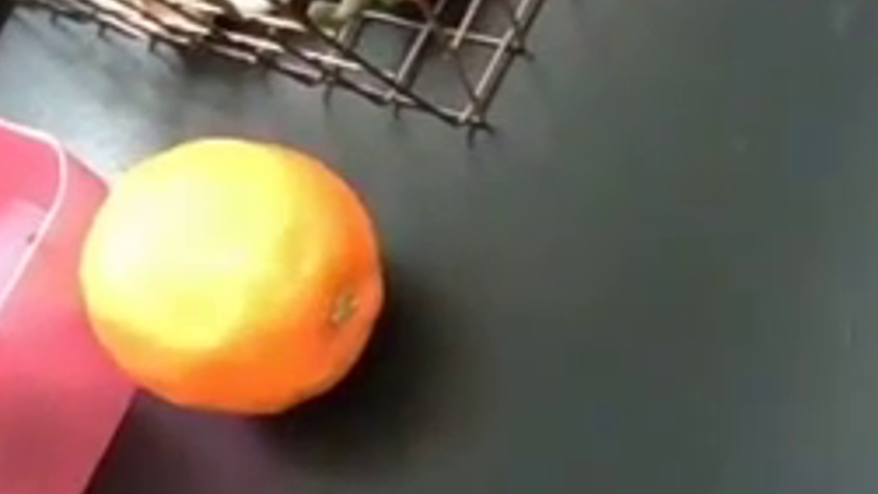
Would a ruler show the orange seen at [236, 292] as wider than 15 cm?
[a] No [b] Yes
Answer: [a]
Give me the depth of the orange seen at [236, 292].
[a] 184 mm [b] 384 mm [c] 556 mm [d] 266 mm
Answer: [d]
